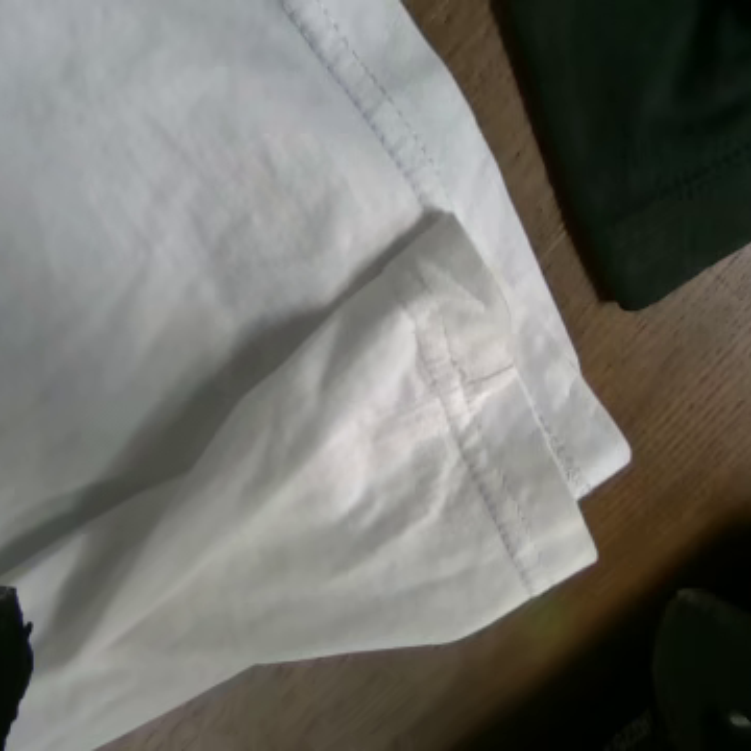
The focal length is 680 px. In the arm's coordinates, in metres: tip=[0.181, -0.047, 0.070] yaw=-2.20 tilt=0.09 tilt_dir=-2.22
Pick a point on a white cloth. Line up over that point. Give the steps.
White cloth: at (128, 361)
Spot straight below the gripper: (316, 389)
Error right in the image ≈ -0.046 m
Error up in the image ≈ 0.005 m
Image right, in the arm's axes = (cos(yaw), sin(yaw)) = (cos(-2.20), sin(-2.20)) = (-0.589, -0.808)
Image up, in the arm's axes = (-sin(yaw), cos(yaw)) = (0.808, -0.589)
Move = error right · image right + error up · image up = -0.046 · (-0.589, -0.808) + 0.005 · (0.808, -0.589) = (0.031, 0.034) m
New position = tip + move = (0.181, -0.047) + (0.031, 0.034) = (0.212, -0.013) m
Length of the move = √(0.031² + 0.034²) = 0.046 m
Lined up before moving (within 0.02 m)? 0.046 ≥ 0.02, so no
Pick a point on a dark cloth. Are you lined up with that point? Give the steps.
Dark cloth: at (716, 105)
Spot straight below the gripper: (316, 389)
Error right in the image ≈ 0.089 m
Error up in the image ≈ 0.063 m
Image right, in the arm's axes = (cos(yaw), sin(yaw)) = (cos(-2.20), sin(-2.20)) = (-0.589, -0.808)
Image up, in the arm's axes = (-sin(yaw), cos(yaw)) = (0.808, -0.589)
Move = error right · image right + error up · image up = 0.089 · (-0.589, -0.808) + 0.063 · (0.808, -0.589) = (-0.002, -0.109) m
New position = tip + move = (0.181, -0.047) + (-0.002, -0.109) = (0.179, -0.156) m
Length of the move = √((-0.002)² + (-0.109)²) = 0.109 m
Lined up (within 0.02 m)? 0.109 ≥ 0.02, so no
